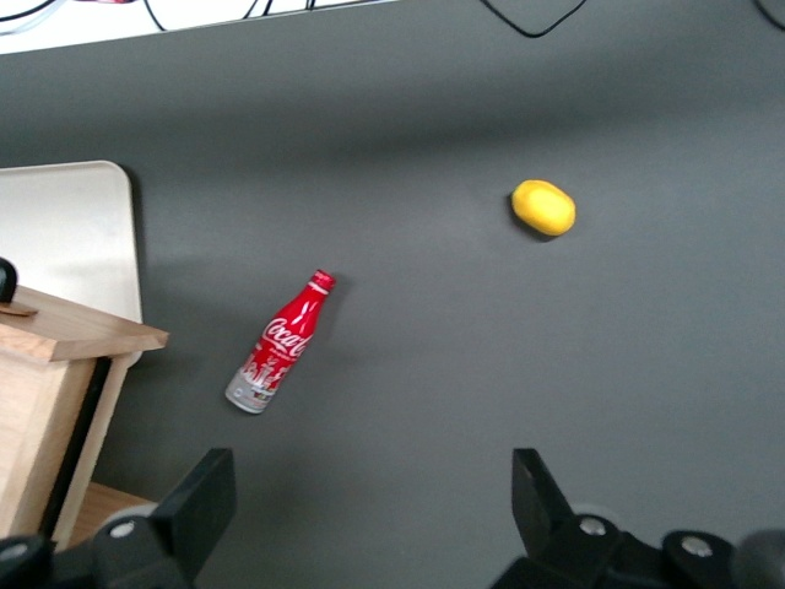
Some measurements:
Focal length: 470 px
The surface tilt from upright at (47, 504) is 9°.
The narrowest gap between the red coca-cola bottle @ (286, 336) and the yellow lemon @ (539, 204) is 232 mm.
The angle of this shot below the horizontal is 89°.
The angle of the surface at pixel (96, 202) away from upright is 89°.
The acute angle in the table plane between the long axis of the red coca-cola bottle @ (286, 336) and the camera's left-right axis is 56°.
